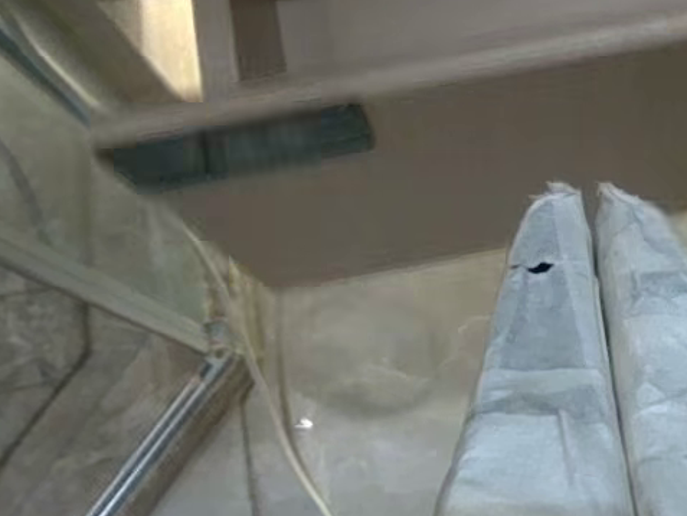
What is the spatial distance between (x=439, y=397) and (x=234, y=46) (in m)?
0.418

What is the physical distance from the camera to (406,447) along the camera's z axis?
0.790 meters

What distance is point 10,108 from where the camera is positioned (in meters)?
0.536

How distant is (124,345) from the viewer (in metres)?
0.840

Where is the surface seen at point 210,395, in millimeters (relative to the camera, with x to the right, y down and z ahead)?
(-102, 111, 795)

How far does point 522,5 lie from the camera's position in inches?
22.74

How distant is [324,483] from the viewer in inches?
31.29

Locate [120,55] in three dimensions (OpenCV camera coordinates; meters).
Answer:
(-0.142, -0.133, 0.659)

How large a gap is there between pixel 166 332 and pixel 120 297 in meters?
0.084

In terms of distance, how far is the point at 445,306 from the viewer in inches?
32.08

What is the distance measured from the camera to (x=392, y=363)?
31.89 inches

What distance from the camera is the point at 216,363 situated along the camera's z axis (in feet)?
2.597

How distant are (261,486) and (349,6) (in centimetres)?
40.8

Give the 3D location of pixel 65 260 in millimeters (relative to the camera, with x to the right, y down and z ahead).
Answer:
(-150, 1, 561)

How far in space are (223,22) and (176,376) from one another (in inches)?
15.94

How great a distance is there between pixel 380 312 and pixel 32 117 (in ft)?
1.170

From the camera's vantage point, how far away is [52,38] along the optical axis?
59.0 centimetres
